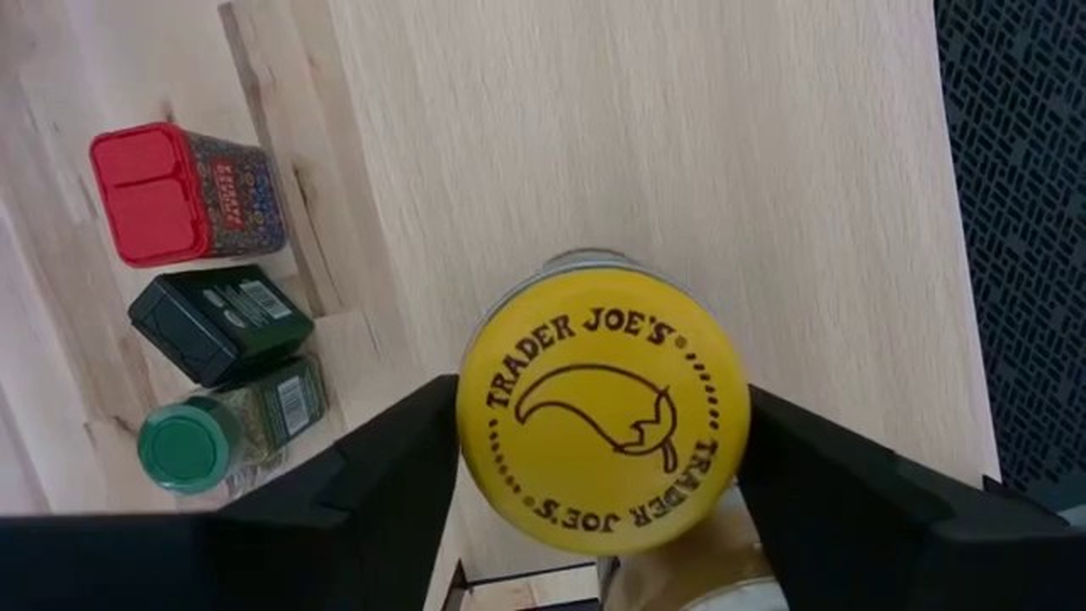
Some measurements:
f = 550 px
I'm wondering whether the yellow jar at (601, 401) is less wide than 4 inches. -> yep
